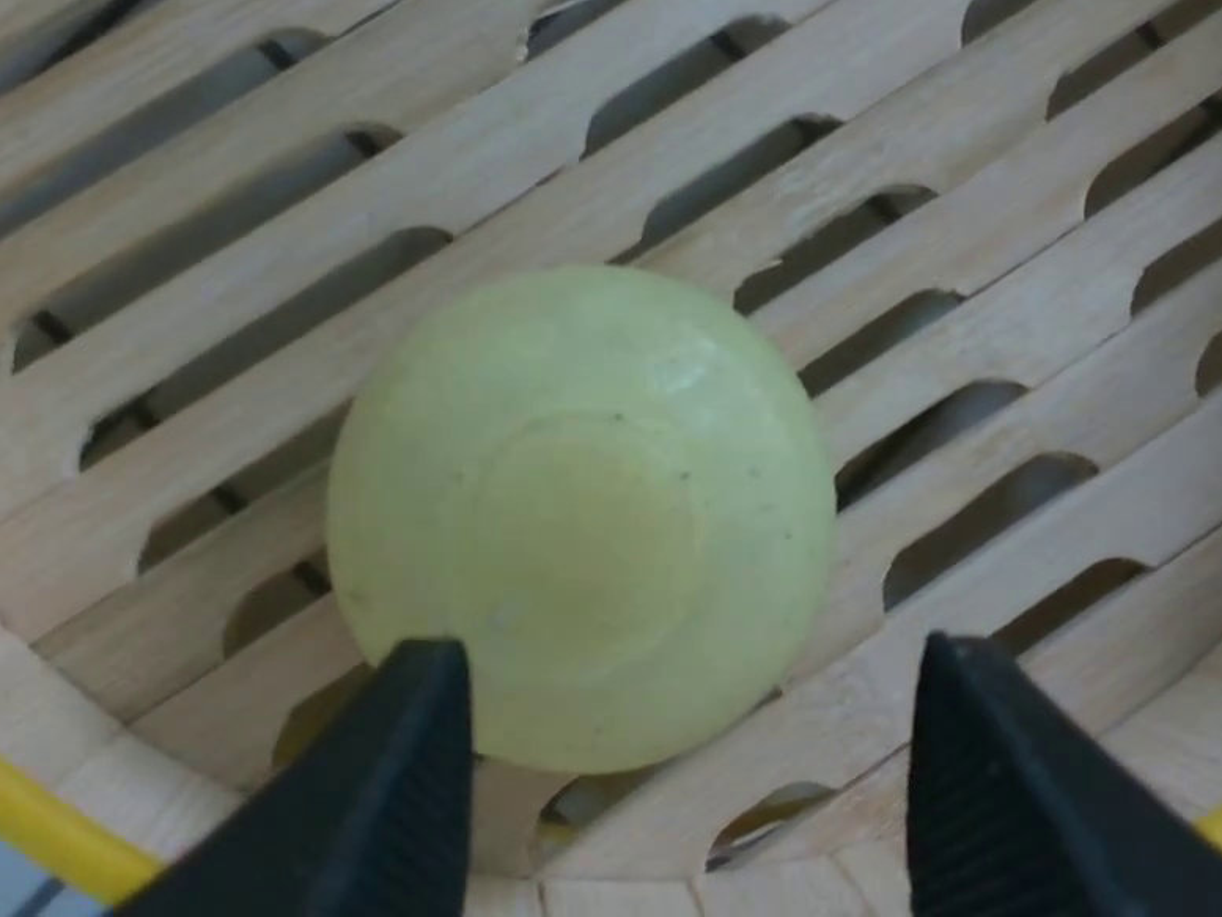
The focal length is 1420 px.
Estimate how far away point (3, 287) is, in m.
0.167
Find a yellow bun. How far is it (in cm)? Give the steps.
Pixel: (584, 471)
Endpoints: (393, 353), (779, 673)
Size in pixels = √((779 − 393)² + (673 − 353)²) = 501 px
True size ≈ 5.4 cm
Depth = focal length × true size / size in pixels = 1420 × 5.4 / 501 = 15.3 cm
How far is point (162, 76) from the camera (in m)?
0.172
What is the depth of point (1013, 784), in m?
0.097
